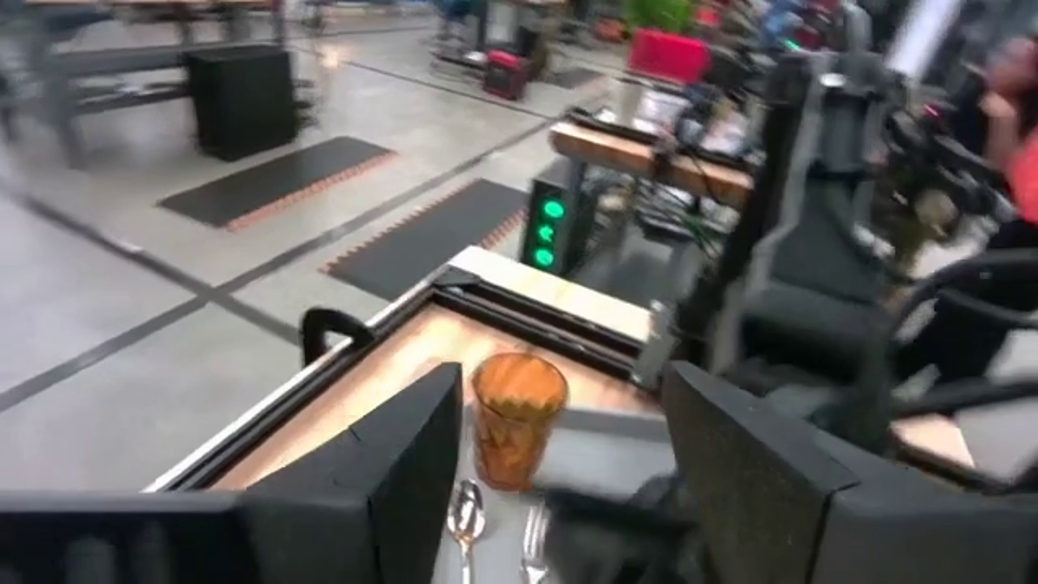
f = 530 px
Assuming the amber cup seen at column 521, row 388 stays put, should the fork seen at column 531, row 553 be carried down or up in the picture to reach it?
1) up
2) down
1)
In the image, does the amber cup seen at column 521, row 388 appear up or down from the spoon seen at column 466, row 521?
1) down
2) up
2)
Would a 2 inches gap between the fingers be too small for the amber cup seen at column 521, row 388?
1) Yes
2) No
1)
